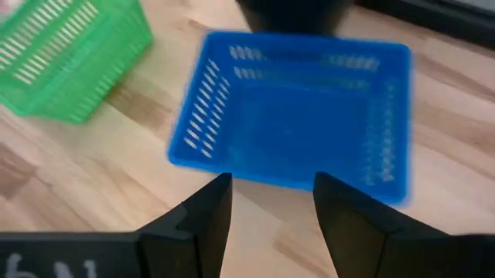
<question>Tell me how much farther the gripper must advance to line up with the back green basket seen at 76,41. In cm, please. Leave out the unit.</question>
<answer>23.9</answer>
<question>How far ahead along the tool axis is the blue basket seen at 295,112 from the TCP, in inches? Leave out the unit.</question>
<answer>5.3</answer>
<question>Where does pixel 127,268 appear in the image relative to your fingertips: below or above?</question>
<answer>below</answer>
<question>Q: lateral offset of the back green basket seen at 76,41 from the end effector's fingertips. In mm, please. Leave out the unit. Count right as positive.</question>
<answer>-230</answer>
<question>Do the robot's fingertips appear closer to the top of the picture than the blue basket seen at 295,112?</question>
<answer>no</answer>
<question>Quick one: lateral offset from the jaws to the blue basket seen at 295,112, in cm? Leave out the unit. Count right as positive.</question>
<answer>+3.1</answer>
